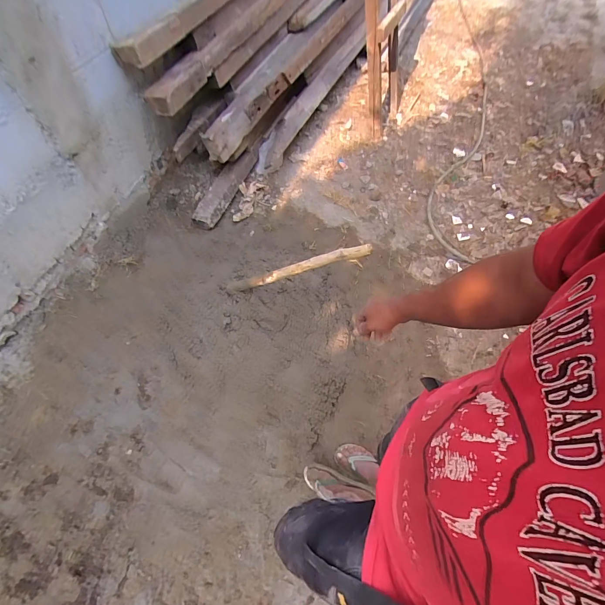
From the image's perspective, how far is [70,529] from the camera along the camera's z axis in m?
1.13

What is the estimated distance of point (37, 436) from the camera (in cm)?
125.5

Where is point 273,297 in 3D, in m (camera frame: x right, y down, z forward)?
(-0.114, -0.020, 1.324)

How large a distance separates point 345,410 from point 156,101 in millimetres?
1532

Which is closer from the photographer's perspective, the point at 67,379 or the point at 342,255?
the point at 342,255

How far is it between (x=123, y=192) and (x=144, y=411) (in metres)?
1.04

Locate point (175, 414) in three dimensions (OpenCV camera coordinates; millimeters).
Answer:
(-511, 450, 1338)

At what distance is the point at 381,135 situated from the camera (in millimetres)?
2190

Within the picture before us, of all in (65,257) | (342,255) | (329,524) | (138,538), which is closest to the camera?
(329,524)

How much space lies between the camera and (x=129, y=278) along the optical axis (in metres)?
1.59

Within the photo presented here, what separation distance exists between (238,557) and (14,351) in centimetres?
121.2

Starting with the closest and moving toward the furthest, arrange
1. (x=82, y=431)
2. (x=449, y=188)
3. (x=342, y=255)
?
(x=342, y=255), (x=82, y=431), (x=449, y=188)

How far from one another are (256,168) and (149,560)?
1843 millimetres

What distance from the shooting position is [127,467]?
1235 millimetres

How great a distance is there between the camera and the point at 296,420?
1.30m

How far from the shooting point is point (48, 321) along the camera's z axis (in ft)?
4.80

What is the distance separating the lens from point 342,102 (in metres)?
2.28

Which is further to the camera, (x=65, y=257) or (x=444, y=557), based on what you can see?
(x=65, y=257)

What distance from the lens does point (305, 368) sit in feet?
4.21

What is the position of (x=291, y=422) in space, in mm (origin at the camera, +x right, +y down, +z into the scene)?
(-42, 469, 1299)

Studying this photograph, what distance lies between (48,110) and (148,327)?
0.89 m

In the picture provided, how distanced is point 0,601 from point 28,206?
51.95 inches

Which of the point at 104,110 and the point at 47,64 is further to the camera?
the point at 104,110
